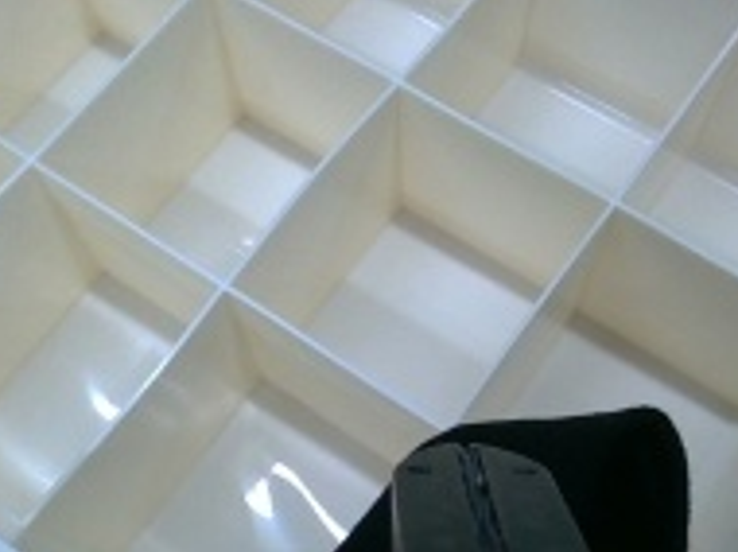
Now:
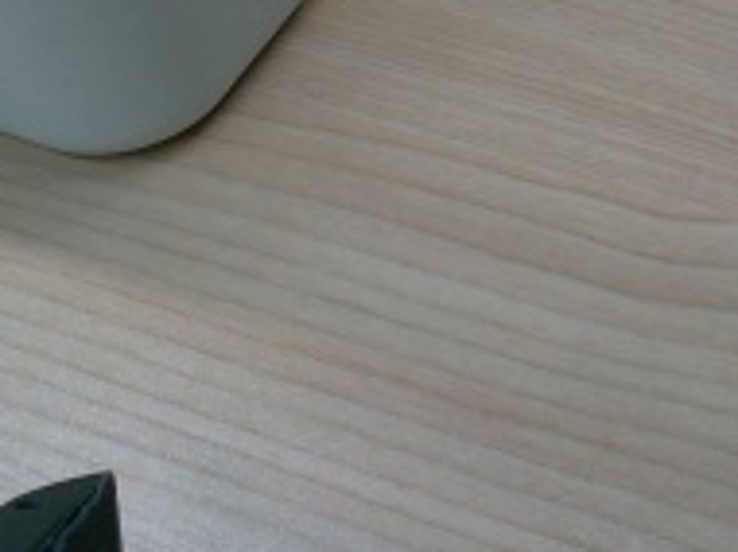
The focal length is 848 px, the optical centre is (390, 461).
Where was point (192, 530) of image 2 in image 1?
out of view
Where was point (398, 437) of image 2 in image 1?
out of view
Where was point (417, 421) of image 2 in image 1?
out of view
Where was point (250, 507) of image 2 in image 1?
out of view
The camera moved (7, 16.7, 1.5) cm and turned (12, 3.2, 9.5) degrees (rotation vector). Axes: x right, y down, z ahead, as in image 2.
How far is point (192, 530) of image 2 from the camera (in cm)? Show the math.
Same point in image 1: out of view, so can't triangulate
Estimated depth ≈ 12.1 cm
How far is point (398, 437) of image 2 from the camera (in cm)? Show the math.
Same point in image 1: out of view, so can't triangulate
Estimated depth ≈ 12.7 cm
